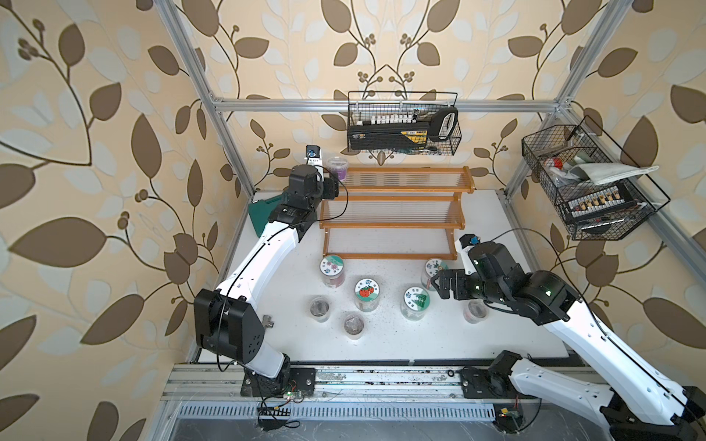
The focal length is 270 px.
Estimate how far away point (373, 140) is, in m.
0.860
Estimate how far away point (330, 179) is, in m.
0.708
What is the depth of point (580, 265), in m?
0.872
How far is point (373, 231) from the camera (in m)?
1.099
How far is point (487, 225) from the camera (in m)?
1.104
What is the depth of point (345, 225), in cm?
91.0
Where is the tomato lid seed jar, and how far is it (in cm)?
(366, 290), 84.1 cm
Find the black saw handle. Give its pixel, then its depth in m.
(439, 114), 0.841 m
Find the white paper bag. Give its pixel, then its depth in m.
(600, 173), 0.649 m
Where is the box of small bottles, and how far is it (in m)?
(610, 200), 0.666 m
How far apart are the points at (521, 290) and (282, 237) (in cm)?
44.8
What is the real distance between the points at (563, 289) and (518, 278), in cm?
6.8
